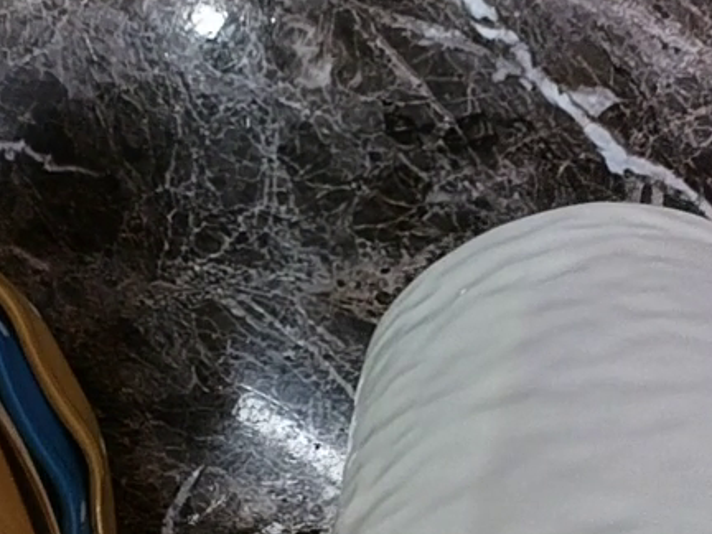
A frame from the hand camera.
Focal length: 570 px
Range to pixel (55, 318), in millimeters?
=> 166 mm
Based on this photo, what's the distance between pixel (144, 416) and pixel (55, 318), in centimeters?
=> 4.3 cm
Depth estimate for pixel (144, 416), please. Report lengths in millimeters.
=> 167 mm
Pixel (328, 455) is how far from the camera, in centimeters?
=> 16.2 cm
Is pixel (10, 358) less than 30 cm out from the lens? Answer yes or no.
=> yes
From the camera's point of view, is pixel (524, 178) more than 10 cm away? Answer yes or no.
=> yes
